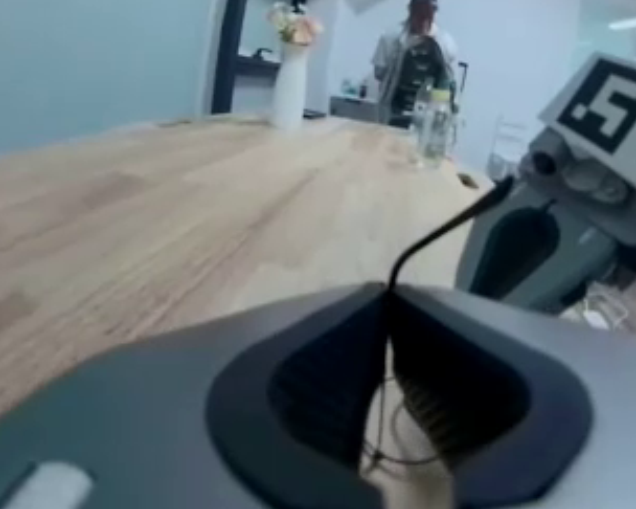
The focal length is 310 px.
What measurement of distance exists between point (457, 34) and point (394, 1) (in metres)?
0.818

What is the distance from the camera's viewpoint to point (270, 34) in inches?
70.70

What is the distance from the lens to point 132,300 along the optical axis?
215mm

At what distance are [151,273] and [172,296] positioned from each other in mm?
32

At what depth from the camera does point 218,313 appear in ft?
0.726

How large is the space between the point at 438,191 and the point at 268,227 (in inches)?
12.59

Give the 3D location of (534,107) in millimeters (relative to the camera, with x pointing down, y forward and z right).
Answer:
(-1496, 2718, 2420)

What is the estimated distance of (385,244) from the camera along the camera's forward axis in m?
0.330

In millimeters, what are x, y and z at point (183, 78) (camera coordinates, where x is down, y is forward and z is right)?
(-714, 1215, -627)

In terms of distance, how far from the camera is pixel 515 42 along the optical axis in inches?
96.29

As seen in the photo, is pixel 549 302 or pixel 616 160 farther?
pixel 549 302

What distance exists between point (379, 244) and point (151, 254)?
210mm

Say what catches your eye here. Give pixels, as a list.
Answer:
- person (419, 51)

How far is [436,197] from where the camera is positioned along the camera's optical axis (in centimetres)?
47.9

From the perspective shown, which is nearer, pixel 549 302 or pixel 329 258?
pixel 549 302

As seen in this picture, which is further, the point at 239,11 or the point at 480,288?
the point at 239,11

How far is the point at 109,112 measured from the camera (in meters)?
0.939

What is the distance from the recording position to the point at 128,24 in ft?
2.701
